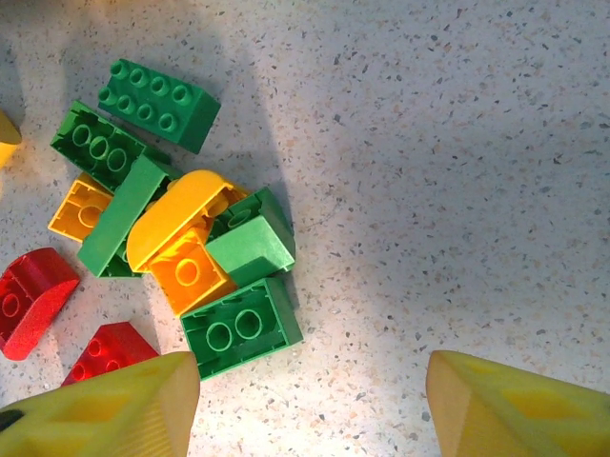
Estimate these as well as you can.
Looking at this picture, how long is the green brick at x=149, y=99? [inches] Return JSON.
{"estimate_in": 2.6}

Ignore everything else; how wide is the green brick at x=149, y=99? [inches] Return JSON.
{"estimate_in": 1.2}

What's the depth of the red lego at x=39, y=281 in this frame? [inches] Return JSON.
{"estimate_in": 8.3}

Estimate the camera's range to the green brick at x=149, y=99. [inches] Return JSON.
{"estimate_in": 7.9}

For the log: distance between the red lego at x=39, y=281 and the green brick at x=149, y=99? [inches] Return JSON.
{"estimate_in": 4.7}

